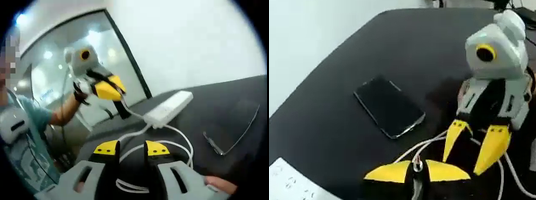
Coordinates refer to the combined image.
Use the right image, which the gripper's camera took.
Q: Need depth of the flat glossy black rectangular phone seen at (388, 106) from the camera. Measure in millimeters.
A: 340 mm
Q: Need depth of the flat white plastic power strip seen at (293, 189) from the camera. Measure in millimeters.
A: 191 mm
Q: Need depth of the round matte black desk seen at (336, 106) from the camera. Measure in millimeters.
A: 364 mm
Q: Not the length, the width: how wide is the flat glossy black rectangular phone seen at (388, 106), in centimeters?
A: 8.2 cm
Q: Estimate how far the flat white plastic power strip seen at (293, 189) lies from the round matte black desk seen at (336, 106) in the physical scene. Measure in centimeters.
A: 20.5 cm
